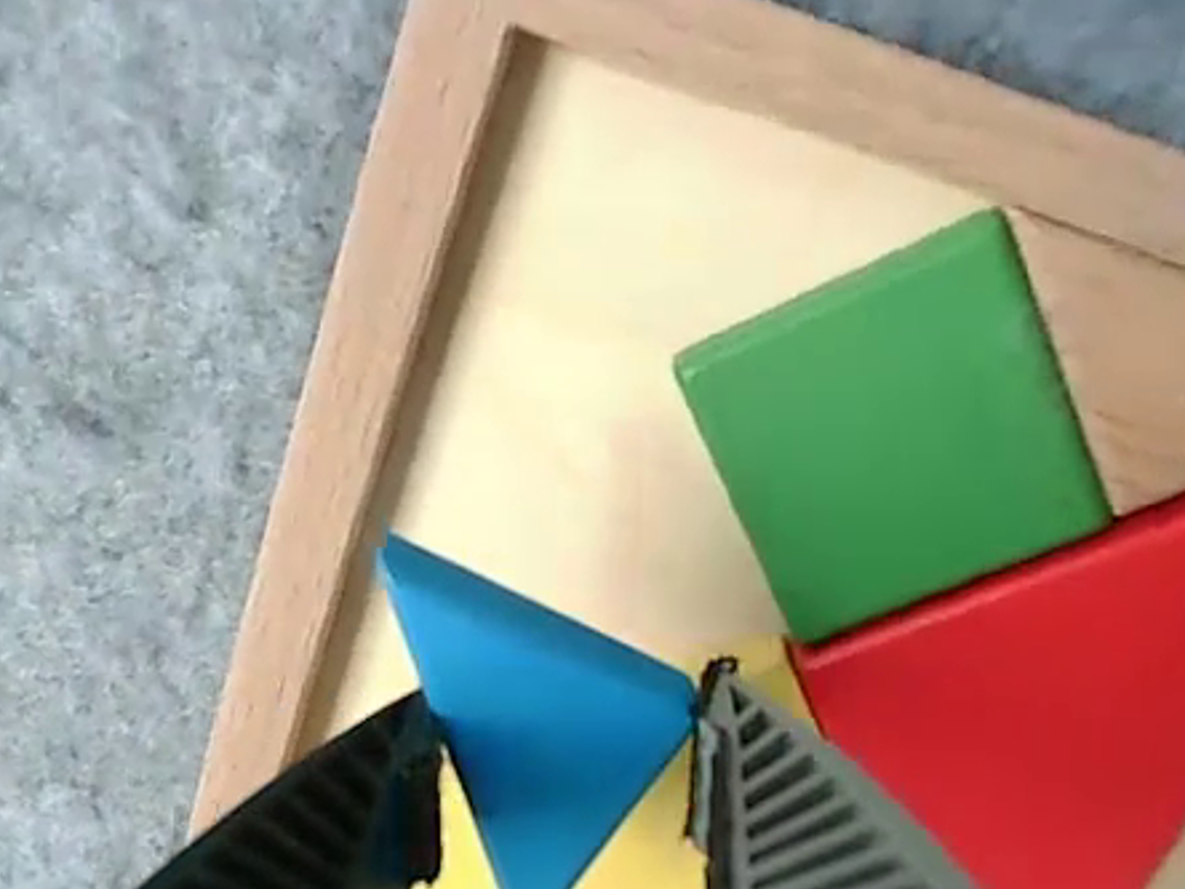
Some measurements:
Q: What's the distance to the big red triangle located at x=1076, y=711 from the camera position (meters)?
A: 0.135 meters.
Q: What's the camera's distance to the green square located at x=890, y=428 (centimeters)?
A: 12.6 centimeters.
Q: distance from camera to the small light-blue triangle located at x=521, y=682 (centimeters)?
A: 11.8 centimeters.
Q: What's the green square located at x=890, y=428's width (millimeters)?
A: 35 millimeters.
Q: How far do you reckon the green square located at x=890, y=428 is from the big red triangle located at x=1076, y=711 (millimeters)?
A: 40 millimeters.
